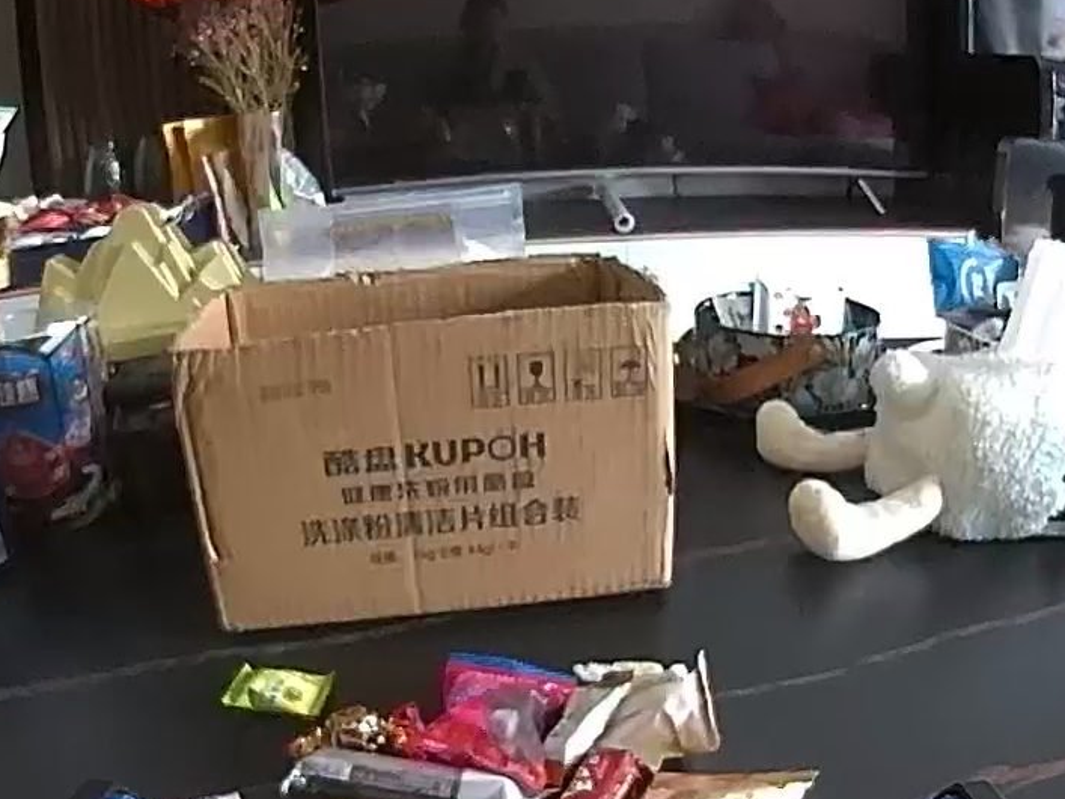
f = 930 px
If this image were projected onto a see-through screen, is the white plush toy on the right or left for viewers behind the screen?
A) right
B) left
Answer:
B) left
Seen through the front of a slide of this image, which side holds the white plush toy, right or left?
A) right
B) left
Answer:
A) right
Compared with the white plush toy, does the red snack packet at (610,780) have more room between it and the photo's top edge?
A) no
B) yes
Answer:
B) yes
